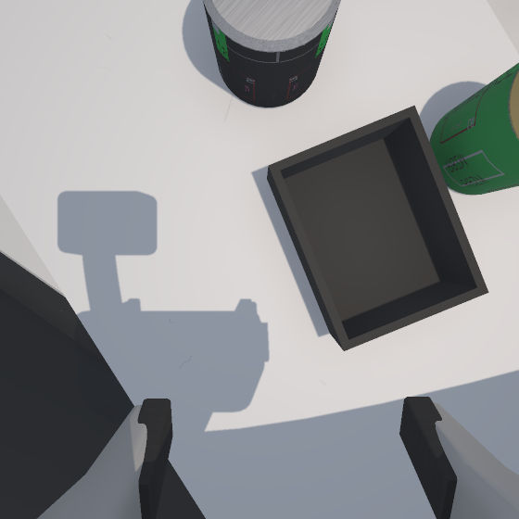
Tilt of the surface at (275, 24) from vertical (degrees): 90°
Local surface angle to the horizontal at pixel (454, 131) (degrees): 90°
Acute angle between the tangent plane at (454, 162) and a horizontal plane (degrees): 90°
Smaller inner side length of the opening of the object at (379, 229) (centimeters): 8.5 cm
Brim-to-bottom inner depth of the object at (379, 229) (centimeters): 5.5 cm
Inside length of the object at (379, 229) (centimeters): 11.3 cm
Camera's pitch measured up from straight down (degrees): 2°
